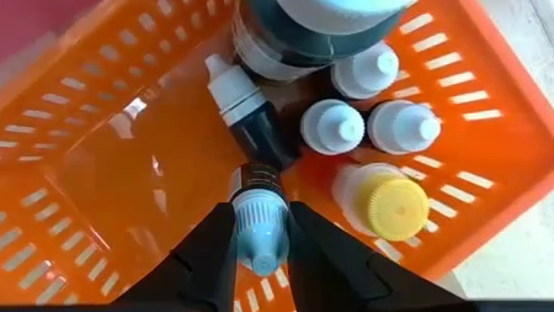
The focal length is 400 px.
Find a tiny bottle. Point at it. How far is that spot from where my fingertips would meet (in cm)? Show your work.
Where the fingertips would meet: at (269, 224), depth ≈ 10.9 cm
Tiny bottle: at (382, 200), depth ≈ 9.8 cm
Forward = object depth − fingertip depth = 9.8 − 10.9 = -1.1 cm
Right of the fingertips ≈ 2.7 cm
Down from the fingertips ≈ -0.8 cm
Total distance = √(forward² + right² + down²) = √((-1.1)² + 2.7² + (-0.8)²) = 3.0 cm
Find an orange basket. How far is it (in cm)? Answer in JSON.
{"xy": [51, 199], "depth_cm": 15.1}
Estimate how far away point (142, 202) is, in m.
0.160
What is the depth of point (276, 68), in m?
0.108
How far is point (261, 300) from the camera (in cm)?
14.8
